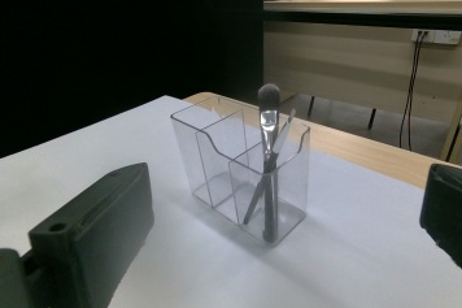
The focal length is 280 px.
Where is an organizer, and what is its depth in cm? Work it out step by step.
Pixel: (217, 131)
Endpoints: (179, 149), (306, 191)
Span in pixels = √((306 − 179)² + (191 − 149)²) = 134 px
True span ≈ 13.5 cm
Depth = focal length × true span / span in pixels = 280 × 13.5 / 134 = 28.2 cm
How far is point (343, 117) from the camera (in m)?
1.90
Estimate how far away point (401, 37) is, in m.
1.20
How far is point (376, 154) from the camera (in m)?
0.41
